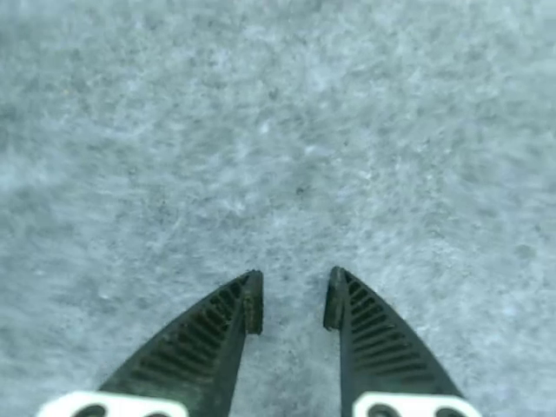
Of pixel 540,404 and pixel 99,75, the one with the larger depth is pixel 540,404.
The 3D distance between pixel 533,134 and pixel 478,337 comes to 2.7 inches.
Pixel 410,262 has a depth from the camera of 5.0 inches.
